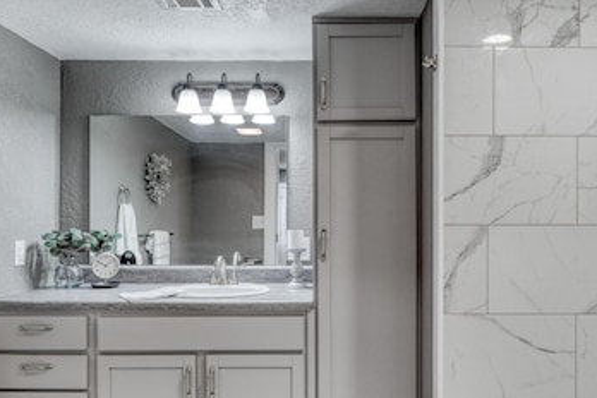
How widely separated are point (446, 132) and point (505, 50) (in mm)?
350

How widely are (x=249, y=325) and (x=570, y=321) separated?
131cm

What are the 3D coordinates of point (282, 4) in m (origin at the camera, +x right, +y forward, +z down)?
(-0.06, 2.58, -0.79)

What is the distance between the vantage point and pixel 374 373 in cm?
266

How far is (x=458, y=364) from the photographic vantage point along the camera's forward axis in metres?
2.11

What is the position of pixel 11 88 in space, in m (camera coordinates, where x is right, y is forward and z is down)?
(-1.34, 3.02, -0.51)

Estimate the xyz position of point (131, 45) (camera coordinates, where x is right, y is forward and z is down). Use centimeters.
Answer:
(-82, 319, -76)

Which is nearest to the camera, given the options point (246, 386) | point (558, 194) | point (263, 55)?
point (558, 194)

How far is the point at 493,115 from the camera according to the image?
214 cm

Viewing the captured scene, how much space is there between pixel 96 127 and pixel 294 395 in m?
1.85

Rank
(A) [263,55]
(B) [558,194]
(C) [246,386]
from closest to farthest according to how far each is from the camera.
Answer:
(B) [558,194] → (C) [246,386] → (A) [263,55]

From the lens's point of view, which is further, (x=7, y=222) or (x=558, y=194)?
(x=7, y=222)

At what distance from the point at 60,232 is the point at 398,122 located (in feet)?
6.32

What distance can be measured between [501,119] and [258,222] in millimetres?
1588

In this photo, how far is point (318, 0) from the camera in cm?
254

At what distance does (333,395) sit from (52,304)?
1.28 metres

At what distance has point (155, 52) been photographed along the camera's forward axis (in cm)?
330

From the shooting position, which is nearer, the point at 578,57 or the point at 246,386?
the point at 578,57

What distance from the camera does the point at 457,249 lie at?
213 cm

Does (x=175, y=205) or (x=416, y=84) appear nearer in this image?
(x=416, y=84)

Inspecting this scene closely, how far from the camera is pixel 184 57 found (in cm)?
339

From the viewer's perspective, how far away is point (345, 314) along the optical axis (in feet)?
8.80

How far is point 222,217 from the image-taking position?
3384mm
